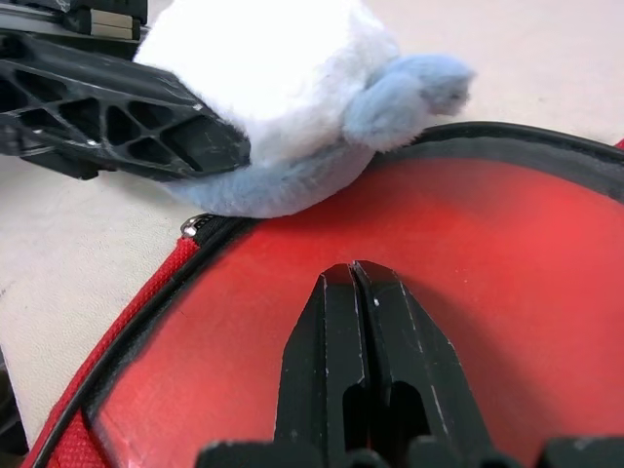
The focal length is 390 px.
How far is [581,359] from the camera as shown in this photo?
0.08 m

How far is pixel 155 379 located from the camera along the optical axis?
9.8cm

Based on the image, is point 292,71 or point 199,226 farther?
point 199,226

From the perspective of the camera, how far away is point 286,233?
0.12 metres

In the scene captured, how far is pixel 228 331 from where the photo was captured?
103 millimetres

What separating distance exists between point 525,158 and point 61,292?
16.5cm

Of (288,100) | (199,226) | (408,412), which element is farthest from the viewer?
(199,226)

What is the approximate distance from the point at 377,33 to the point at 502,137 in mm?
55

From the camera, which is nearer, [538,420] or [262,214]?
[538,420]

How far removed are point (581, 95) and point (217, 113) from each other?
0.14m

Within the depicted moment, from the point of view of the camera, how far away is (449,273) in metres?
0.10

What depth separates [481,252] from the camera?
0.10m

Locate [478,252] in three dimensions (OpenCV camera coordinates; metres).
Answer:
(0.045, 0.005, 0.101)

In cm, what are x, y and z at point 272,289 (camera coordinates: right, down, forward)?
(-0.9, 1.5, 10.6)

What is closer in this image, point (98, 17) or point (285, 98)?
point (285, 98)

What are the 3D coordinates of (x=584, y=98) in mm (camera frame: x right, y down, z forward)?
(108, -52, 148)

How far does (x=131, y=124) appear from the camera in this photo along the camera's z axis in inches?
3.91

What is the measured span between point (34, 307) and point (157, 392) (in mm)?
76

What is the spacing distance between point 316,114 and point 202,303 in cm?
6.0

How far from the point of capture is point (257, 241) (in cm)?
11.6

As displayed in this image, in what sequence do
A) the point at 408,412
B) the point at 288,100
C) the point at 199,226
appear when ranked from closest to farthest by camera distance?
the point at 408,412
the point at 288,100
the point at 199,226

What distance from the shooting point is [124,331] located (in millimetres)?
103

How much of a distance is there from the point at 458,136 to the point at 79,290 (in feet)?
0.47
